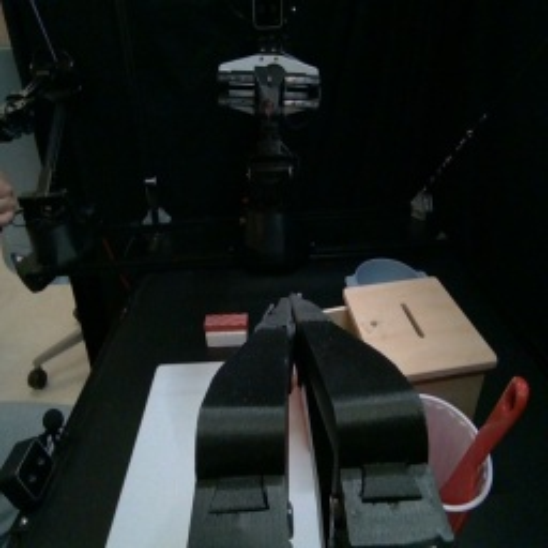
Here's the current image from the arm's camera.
camera to the surface at 26,450 longer than camera to the surface at 266,444? Yes.
How far into the scene is the surface at 356,326, counting from the camera (cm)? Tell me briefly. Maybe 44.3 cm.
Which is closer to where the photo was taken from, the surface at 204,69 or the surface at 454,352? Tell me briefly. The surface at 454,352 is closer to the camera.
depth from camera for the surface at 178,58
(Unit: cm) Tell me briefly. Around 77.1 cm.
What distance separates the surface at 191,283 from the camera (cm)? Tell me briefly. About 69.1 cm from the camera.
What is the direct line distance between the surface at 204,69 and the surface at 26,450 (cm)? Tell me briefly. Close to 65.9 cm.
Not the pixel distance, the real one: how far is the surface at 356,326 from the surface at 191,283 (cm)? Tell me briefly. 37.6 cm
